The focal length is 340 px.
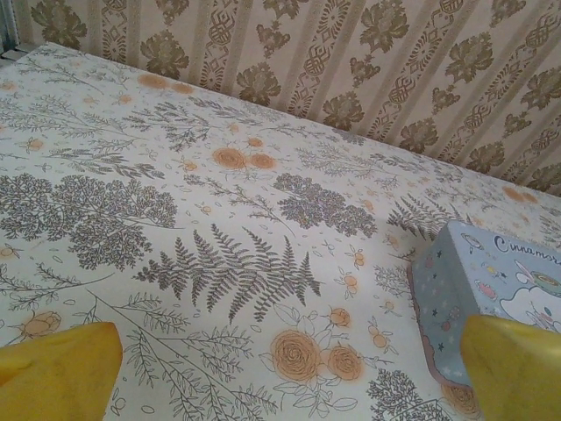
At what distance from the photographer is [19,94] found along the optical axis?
37.2 centimetres

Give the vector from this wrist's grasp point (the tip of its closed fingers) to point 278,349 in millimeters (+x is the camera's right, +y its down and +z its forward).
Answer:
(-6, 71, 166)

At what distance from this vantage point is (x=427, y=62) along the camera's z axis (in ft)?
1.641

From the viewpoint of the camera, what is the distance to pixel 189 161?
1.254 ft

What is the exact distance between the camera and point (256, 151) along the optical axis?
0.437 m

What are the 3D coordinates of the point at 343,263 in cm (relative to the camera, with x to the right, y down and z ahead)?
(6.0, 5.3, 34.5)

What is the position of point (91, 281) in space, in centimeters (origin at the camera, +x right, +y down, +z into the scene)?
(-14.2, 5.2, 25.1)

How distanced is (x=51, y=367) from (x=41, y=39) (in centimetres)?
57.7

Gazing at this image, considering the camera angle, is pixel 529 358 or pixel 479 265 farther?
pixel 479 265

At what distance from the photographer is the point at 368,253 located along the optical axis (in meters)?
0.368

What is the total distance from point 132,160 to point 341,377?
0.938 ft

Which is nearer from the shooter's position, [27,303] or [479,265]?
[27,303]

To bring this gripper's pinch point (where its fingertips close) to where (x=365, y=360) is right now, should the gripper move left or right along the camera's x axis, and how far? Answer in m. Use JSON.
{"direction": "right", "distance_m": 0.065}

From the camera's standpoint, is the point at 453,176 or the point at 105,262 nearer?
the point at 105,262

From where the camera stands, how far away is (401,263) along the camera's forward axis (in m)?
0.373

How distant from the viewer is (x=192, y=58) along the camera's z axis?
49.8 centimetres

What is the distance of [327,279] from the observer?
1.064ft

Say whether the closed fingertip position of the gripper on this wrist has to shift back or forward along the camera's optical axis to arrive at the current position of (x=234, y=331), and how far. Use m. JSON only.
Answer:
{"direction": "forward", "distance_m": 0.165}

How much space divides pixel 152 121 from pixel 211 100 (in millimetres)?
111

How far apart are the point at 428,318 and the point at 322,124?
13.54 inches

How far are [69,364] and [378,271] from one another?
31.5cm

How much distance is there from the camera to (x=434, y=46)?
486mm

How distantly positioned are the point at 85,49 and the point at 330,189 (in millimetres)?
407

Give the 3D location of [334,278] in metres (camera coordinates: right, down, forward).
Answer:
(0.049, 0.065, 0.328)

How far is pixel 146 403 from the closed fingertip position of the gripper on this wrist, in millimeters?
166

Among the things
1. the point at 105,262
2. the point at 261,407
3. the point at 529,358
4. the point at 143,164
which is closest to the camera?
the point at 529,358

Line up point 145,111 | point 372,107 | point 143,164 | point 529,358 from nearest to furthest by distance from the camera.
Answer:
point 529,358
point 143,164
point 145,111
point 372,107
